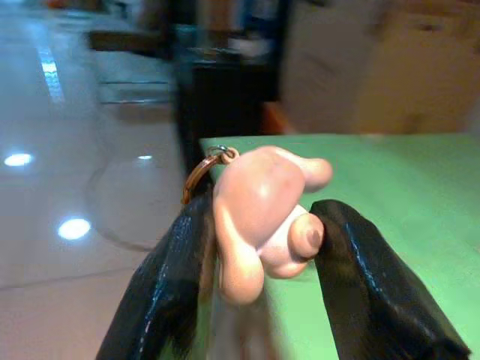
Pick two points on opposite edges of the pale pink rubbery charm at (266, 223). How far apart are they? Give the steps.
Real span ≈ 4.4 cm
Edges: (256, 298), (278, 148)
Apparent span = √((278 - 256)² + (298 - 148)²) = 152 px
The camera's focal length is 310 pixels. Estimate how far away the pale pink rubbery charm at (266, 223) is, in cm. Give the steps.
Depth = focal length · real span / apparent span = 310 · 4.4 / 152 = 9.0 cm
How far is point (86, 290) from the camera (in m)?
0.85
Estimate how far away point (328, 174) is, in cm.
9.8
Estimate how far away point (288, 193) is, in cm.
8.7
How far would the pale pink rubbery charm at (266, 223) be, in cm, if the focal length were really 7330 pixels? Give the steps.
Depth = focal length · real span / apparent span = 7330 · 4.4 / 152 = 212.2 cm
